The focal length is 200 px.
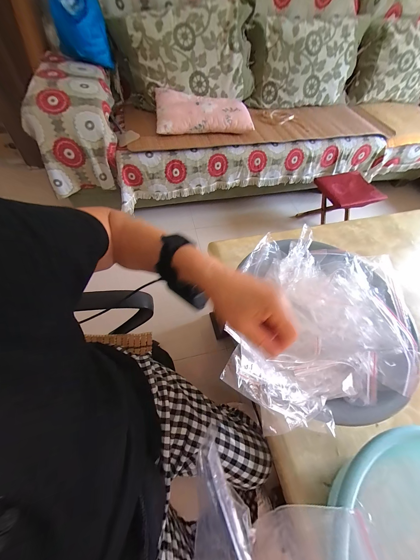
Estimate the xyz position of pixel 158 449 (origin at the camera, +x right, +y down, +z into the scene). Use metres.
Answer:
(-0.092, 0.301, 0.349)

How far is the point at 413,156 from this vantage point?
1.53m

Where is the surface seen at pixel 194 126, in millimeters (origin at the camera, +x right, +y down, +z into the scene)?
(-86, -830, 1065)

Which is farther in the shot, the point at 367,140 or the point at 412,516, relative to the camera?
the point at 367,140

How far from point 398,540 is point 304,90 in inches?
83.44

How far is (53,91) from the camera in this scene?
34.30 inches

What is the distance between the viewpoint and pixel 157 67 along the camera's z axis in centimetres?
105.5

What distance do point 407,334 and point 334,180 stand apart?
131.3cm

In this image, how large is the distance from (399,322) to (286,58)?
1866 mm

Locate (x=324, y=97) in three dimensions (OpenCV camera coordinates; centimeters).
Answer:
(85.4, -135.5, 146.5)

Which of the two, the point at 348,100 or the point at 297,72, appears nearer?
the point at 297,72

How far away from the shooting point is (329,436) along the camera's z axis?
0.39 meters

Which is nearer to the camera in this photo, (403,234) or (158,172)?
(403,234)

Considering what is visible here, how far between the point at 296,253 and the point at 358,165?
1.57 metres

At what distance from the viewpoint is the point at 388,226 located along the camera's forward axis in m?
0.73

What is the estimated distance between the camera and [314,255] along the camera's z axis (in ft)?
1.44

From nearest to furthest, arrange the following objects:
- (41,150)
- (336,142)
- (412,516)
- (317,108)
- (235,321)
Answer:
(235,321), (412,516), (41,150), (336,142), (317,108)

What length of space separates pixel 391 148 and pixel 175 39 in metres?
1.58

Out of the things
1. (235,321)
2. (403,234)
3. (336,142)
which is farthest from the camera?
(336,142)

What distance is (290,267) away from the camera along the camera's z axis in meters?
0.39

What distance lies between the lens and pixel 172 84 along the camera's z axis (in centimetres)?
118.6

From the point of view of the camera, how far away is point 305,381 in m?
0.32

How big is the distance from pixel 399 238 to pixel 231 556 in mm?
982
